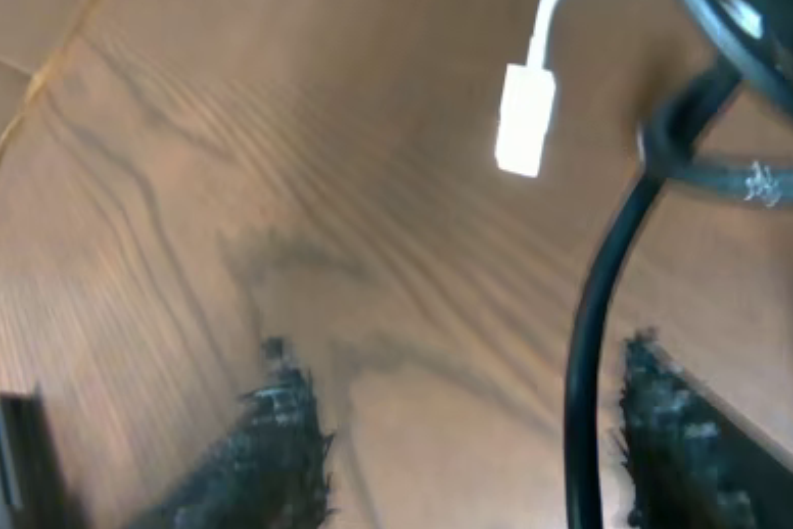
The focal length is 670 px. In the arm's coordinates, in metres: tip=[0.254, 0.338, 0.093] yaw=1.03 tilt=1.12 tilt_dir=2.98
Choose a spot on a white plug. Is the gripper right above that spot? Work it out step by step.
White plug: at (534, 101)
Where the gripper would land: (697, 499)
Gap right in the picture ≈ -0.031 m
Gap up in the picture ≈ 0.133 m
Picture right, in the arm's axes = (cos(yaw), sin(yaw)) = (cos(1.03), sin(1.03)) = (0.515, 0.857)
Picture up, in the arm's axes = (-sin(yaw), cos(yaw)) = (-0.857, 0.515)
Move = gap right * picture right + gap up * picture up = -0.031 * (0.515, 0.857) + 0.133 * (-0.857, 0.515) = (-0.130, 0.042) m
Goal = tip + move = (0.254, 0.338) + (-0.130, 0.042) = (0.124, 0.380) m
Distance to move = sqrt((-0.130)^2 + 0.042^2) = 0.137 m
Lined up (within 0.02 m)? 0.137 >= 0.02, so no
